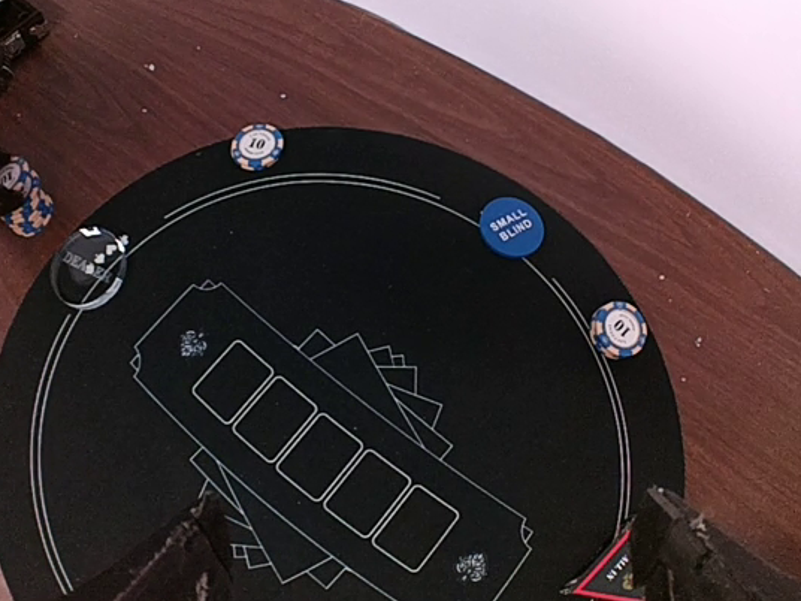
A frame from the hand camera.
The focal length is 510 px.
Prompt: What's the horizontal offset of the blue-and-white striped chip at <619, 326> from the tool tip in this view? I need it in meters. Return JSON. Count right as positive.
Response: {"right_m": 0.129}

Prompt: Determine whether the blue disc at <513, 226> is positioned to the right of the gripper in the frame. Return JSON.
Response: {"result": true}

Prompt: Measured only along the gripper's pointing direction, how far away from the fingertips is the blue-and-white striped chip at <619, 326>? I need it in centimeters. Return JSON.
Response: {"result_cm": 22.3}

